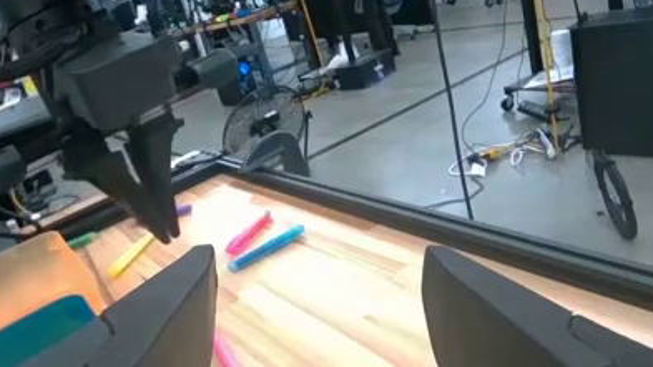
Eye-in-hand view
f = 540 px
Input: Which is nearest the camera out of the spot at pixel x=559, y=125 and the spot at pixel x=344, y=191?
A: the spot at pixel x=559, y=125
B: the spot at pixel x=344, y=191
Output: B
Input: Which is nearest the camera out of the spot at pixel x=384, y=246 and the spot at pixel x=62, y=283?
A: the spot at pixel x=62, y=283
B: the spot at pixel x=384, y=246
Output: B
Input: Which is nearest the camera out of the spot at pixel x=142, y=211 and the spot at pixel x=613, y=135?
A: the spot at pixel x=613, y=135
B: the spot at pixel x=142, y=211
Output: B
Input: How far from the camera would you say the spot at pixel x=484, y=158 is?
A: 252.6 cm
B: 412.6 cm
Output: A
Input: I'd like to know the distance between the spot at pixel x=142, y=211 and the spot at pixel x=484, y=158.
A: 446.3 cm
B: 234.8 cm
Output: B
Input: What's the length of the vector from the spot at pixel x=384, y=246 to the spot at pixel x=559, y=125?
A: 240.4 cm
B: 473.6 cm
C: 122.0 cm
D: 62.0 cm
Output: A
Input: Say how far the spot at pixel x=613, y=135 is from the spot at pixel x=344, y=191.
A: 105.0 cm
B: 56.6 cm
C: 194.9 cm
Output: C
